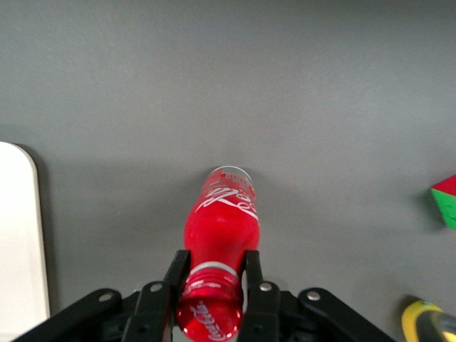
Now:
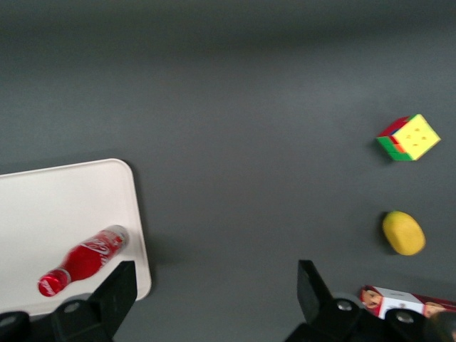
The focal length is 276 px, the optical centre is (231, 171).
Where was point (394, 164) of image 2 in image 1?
[445, 232]
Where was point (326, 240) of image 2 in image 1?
hidden
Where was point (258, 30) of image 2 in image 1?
out of view
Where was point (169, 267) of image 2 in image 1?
hidden
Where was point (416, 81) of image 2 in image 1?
out of view
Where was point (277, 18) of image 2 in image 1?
out of view
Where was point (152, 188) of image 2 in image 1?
[66, 197]
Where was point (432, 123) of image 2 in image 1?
out of view
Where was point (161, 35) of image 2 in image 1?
out of view
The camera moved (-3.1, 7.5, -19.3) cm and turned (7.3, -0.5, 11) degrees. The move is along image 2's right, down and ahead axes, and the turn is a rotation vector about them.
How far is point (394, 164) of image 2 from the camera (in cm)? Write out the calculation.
Same point in image 1: (445, 232)
Lens distortion: small
Corrected for the turn = (445, 232) rotated by (-7.3, 0.5, -11) degrees = (466, 226)
Shift in x = 466 - 394 = 72 px
Pixels from centre = 466 - 231 = 235 px
Depth = (focal length × move right - pixels from centre × move ahead) / shift = (276 × (-3.1) - 235 × (-19.3)) / 72 = (-855.6 - (-4535.5)) / 72 = 3679.9 / 72 = 51.1 cm
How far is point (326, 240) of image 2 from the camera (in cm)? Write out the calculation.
Same point in image 1: hidden, so can't triangulate
Estimated depth ≈ 51.3 cm
